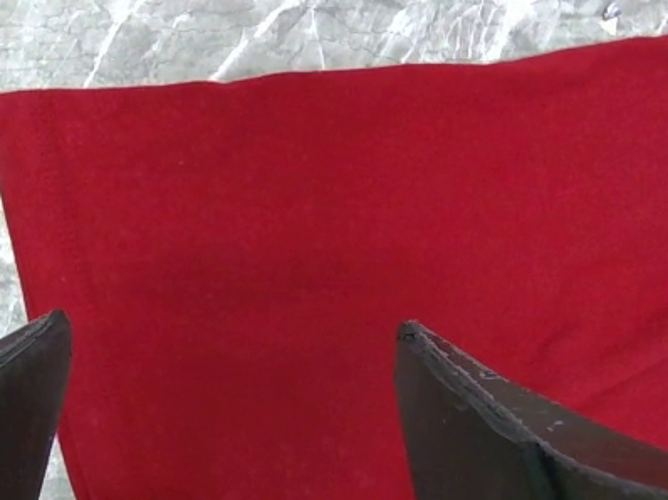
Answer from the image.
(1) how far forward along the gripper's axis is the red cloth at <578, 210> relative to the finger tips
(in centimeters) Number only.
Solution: 13.4
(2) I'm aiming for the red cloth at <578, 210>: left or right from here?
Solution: right
